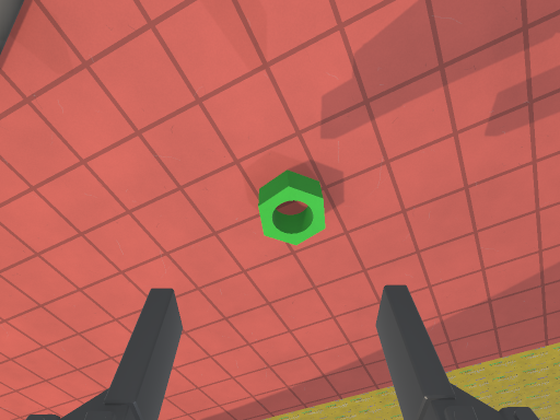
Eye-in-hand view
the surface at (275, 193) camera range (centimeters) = 20.1
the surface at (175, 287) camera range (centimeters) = 26.9
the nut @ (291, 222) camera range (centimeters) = 22.5
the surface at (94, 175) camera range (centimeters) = 21.2
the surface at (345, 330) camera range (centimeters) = 30.5
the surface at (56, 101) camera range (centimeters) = 18.6
